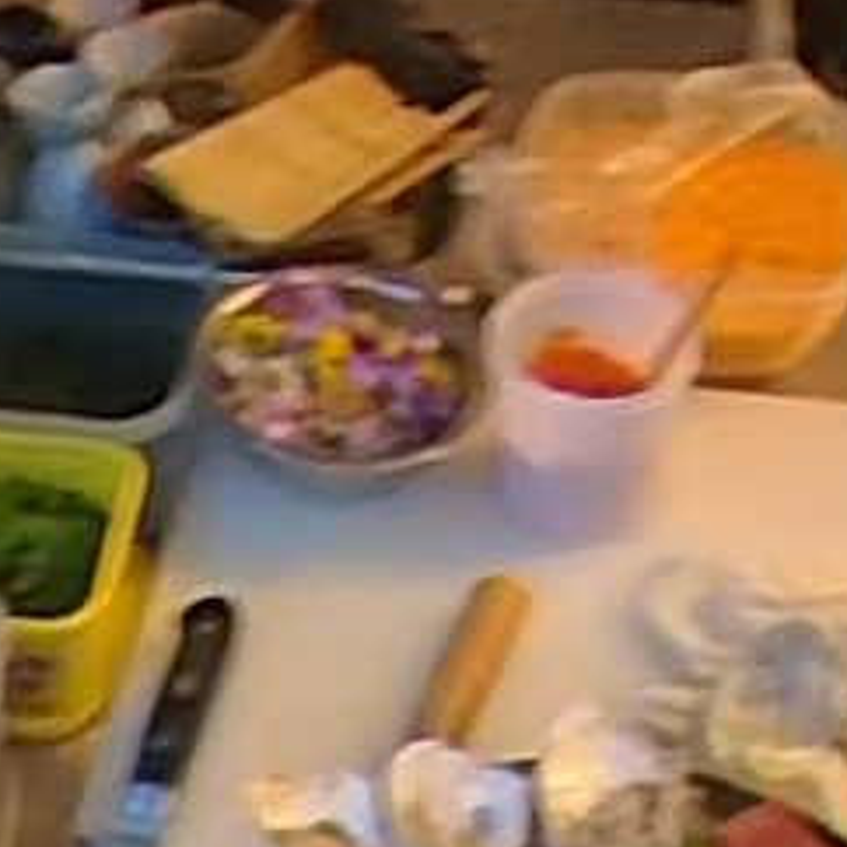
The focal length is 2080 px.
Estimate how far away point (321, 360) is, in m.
0.93
